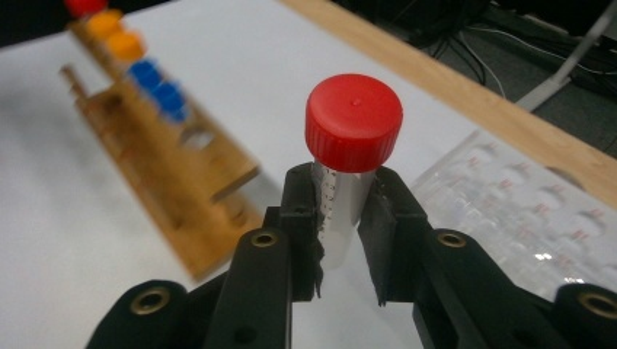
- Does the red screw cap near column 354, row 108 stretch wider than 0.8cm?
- yes
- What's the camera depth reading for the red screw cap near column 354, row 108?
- 6.1cm
